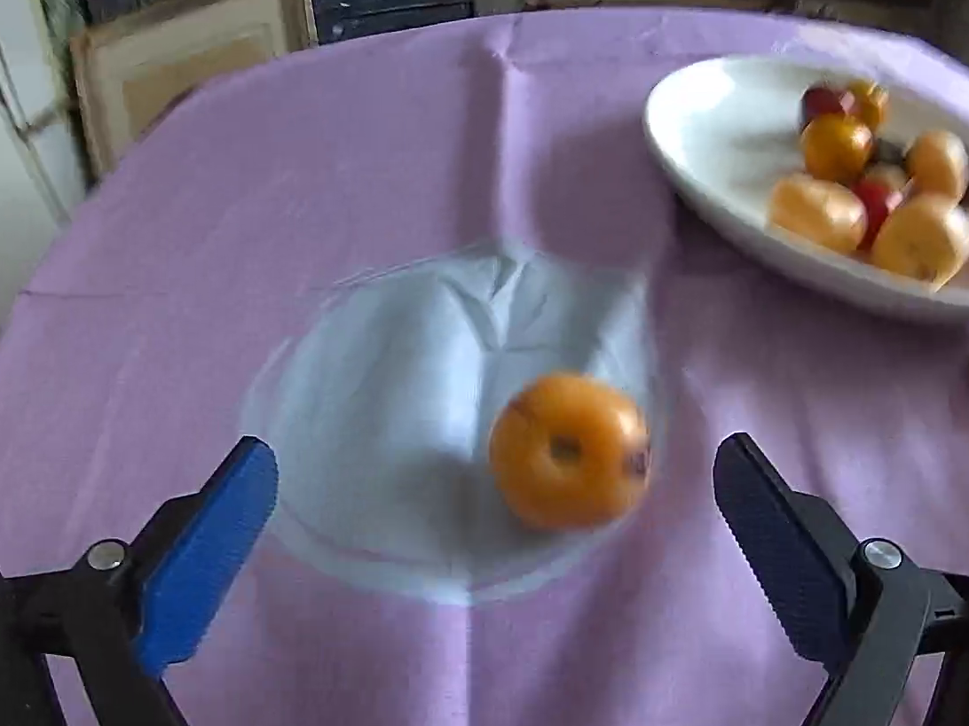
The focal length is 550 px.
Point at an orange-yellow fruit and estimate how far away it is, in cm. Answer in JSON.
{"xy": [571, 452], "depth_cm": 13.3}
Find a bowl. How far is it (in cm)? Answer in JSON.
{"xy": [723, 121], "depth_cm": 30.5}
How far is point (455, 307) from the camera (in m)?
0.225
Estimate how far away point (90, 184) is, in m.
1.171
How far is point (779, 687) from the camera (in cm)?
10.2
